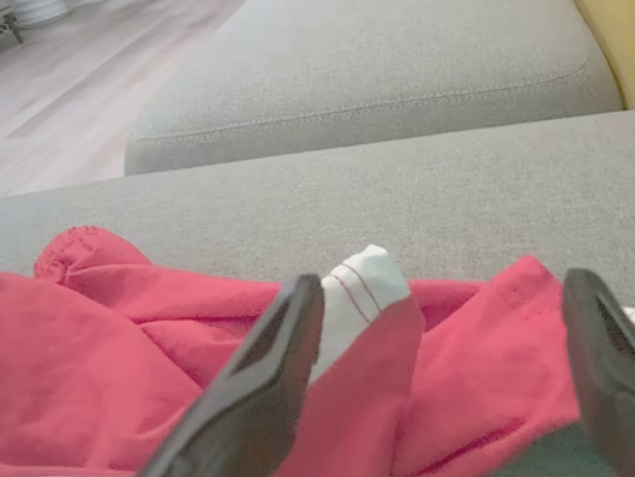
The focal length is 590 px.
So how far away from us is the spot at [65, 300] in this picture?
a: 27.2 cm b: 13.9 cm
a

Is the shorts at [84, 375] further back in the scene than the spot at [472, 355]?
a: No b: Yes
b

How far away does the spot at [433, 293] sit from the point where this was shot?
a: 50.4 cm b: 4.8 cm c: 10.5 cm d: 23.0 cm
d

What's the depth to the spot at [619, 246]?
a: 116.2 cm b: 26.1 cm c: 70.6 cm d: 43.0 cm
b

